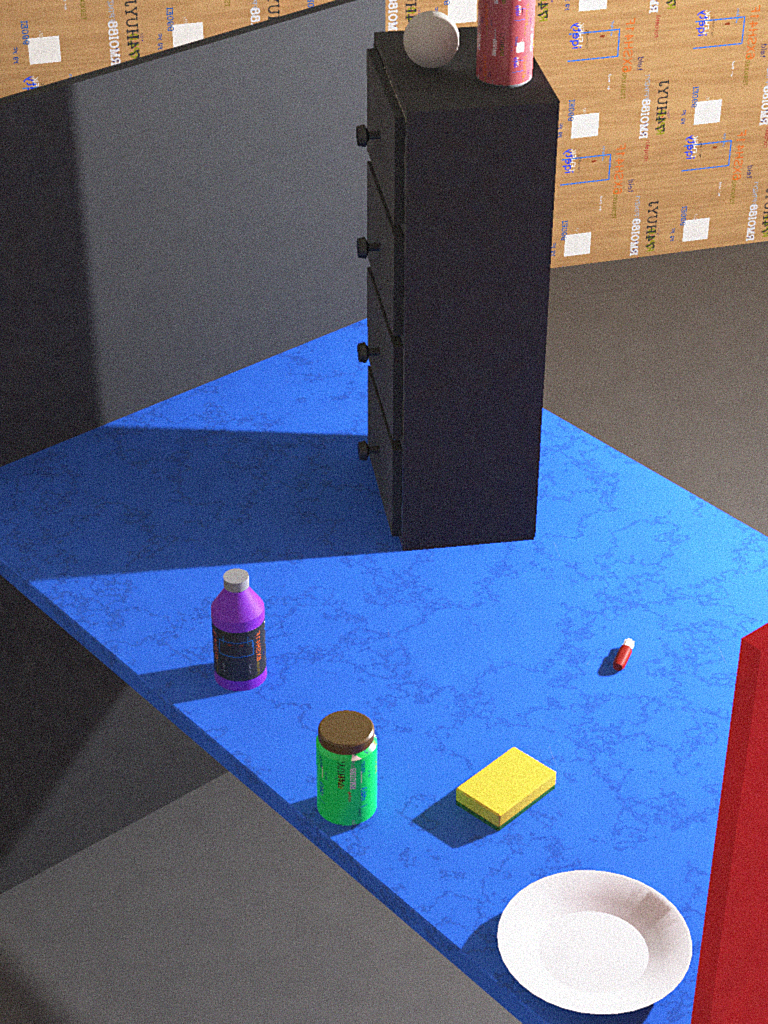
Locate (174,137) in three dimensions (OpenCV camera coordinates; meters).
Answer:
(-0.288, -0.515, 2.755)

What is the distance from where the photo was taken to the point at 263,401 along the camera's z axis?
9.705 ft

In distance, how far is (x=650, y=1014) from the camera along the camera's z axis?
1.993 m

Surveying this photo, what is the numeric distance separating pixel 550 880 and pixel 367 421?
2.884 ft

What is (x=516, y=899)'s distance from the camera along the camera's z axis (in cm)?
209.3

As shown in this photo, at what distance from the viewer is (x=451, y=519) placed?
8.622 ft

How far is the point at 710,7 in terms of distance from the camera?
469.6cm

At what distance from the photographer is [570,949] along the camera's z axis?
2.059 meters

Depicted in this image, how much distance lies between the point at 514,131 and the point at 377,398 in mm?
481

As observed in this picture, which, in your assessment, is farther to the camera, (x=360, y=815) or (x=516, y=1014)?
(x=360, y=815)

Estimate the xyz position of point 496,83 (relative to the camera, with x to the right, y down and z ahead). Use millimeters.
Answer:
(132, -502, 2349)

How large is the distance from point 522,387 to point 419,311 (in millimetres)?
179

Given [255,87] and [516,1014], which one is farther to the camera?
[255,87]

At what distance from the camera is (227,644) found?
2.368 m

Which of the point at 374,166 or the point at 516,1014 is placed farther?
the point at 374,166

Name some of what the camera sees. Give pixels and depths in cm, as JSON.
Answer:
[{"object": "bottle", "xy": [238, 634], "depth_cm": 235.7}, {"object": "sponge", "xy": [505, 788], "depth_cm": 222.8}]

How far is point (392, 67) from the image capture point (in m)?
2.406

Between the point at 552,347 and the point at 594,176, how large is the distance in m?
0.498
